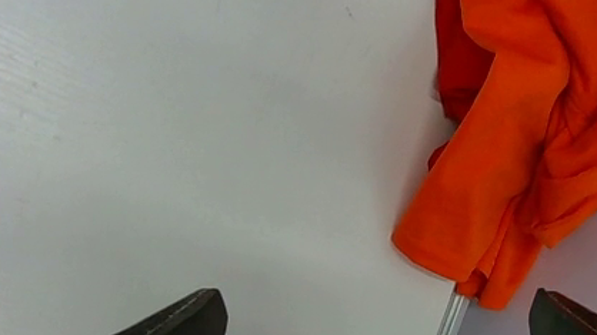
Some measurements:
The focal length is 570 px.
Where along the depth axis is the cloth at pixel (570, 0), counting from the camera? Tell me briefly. 40.8 centimeters from the camera.
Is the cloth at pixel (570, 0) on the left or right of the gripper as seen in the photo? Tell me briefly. Right, judging by the image.
